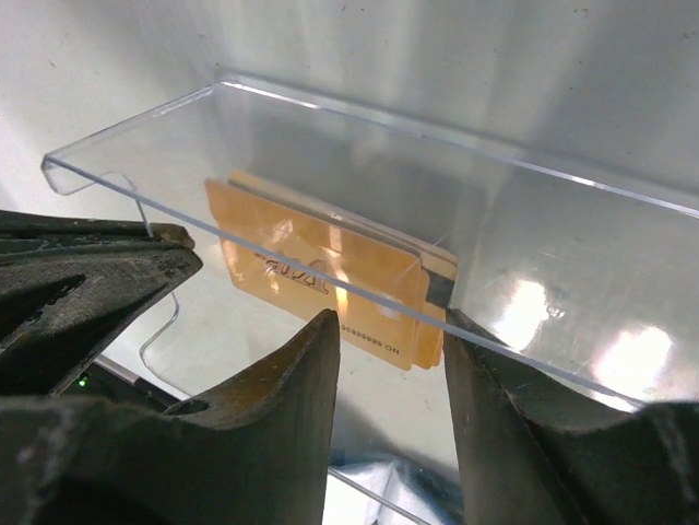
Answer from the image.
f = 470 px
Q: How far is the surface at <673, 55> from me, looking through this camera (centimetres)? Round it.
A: About 9 centimetres from the camera.
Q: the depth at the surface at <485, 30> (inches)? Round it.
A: Depth: 4 inches.
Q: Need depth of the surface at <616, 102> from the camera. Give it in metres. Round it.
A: Looks like 0.10 metres.
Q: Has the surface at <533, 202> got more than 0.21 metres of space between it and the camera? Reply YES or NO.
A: NO
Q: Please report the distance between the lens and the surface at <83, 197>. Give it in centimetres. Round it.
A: It's roughly 27 centimetres from the lens.
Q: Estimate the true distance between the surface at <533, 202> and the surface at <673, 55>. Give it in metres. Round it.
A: Estimated: 0.05 metres.
